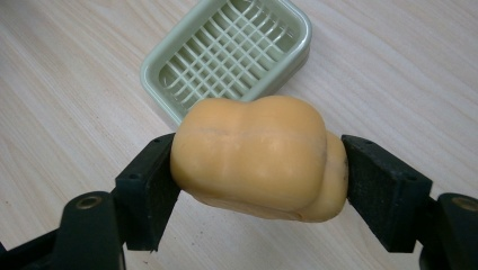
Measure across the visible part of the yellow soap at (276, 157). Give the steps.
Actual size: about 6.1 cm
Endpoints: (172, 148), (346, 163)
Size in pixels = sqrt((346 - 172)^2 + (163 - 148)^2) = 175 px
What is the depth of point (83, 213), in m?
0.061
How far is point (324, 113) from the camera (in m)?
0.195
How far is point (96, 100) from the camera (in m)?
0.232
